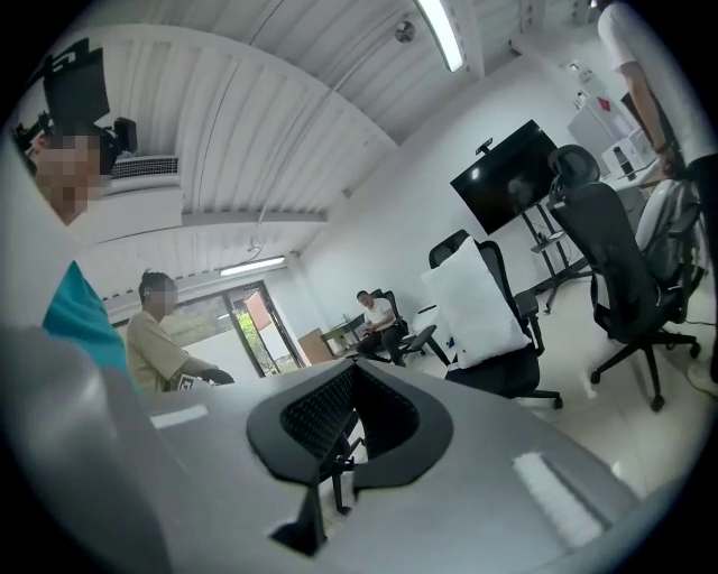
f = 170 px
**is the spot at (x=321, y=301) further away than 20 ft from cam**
No

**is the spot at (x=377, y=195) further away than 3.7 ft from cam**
Yes

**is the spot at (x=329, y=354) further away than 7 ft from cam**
Yes

